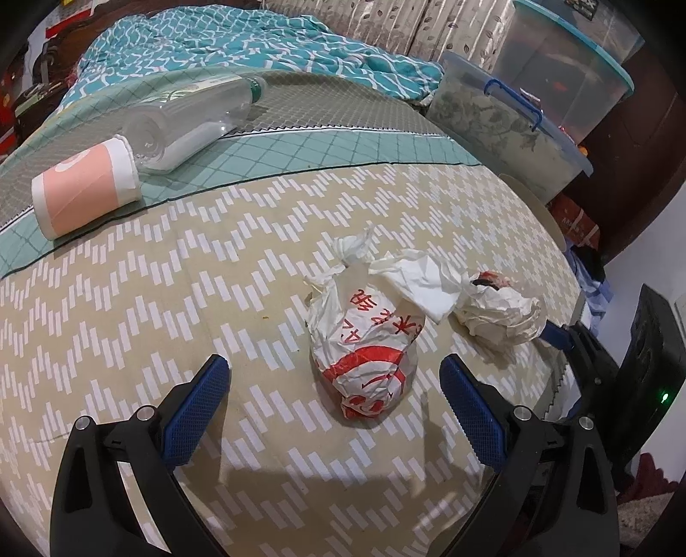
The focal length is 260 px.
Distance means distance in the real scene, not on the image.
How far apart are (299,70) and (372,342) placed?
583 millimetres

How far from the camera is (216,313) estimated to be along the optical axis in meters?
0.129

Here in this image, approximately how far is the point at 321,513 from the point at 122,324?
0.141 m

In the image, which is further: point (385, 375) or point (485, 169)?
point (485, 169)

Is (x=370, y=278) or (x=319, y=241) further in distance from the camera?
(x=319, y=241)

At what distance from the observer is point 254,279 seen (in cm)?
14.7

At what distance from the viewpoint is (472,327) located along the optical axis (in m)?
0.158

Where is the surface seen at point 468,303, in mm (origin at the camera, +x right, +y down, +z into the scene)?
(83, 10, 150)

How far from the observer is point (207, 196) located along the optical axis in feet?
0.557

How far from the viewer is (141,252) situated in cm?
13.1

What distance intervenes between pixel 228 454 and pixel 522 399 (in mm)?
206

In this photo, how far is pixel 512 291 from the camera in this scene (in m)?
0.143

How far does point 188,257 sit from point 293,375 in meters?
0.093

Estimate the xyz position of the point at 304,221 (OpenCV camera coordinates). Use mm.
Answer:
(-22, -47, 182)

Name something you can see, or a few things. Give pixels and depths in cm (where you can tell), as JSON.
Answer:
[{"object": "clear plastic bottle", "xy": [193, 120]}, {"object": "crumpled white paper wad", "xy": [497, 312], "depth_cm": 13.9}, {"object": "beige zigzag cover", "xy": [171, 300], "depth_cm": 12.4}, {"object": "teal blanket", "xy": [240, 38]}]

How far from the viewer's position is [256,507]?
85 mm

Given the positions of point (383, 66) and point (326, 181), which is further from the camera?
point (383, 66)

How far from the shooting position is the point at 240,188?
18.3cm
